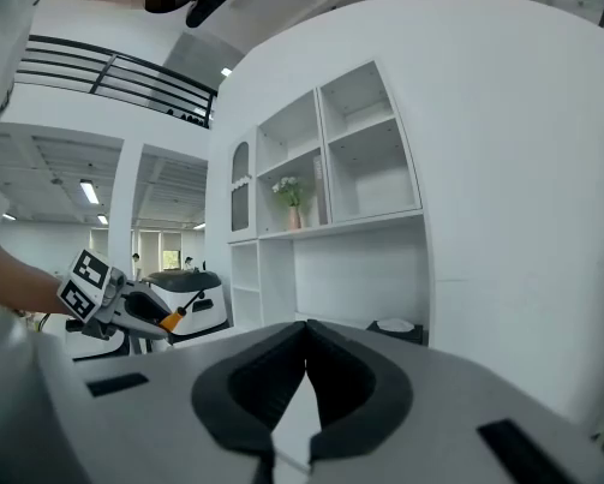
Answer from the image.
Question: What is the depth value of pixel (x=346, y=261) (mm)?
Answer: 830

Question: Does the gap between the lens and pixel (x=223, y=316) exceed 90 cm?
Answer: yep

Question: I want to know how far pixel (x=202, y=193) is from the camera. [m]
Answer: 3.18

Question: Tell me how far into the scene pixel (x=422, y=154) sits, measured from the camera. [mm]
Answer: 610

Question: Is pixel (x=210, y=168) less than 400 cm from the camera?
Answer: yep

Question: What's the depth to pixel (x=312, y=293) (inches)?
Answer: 37

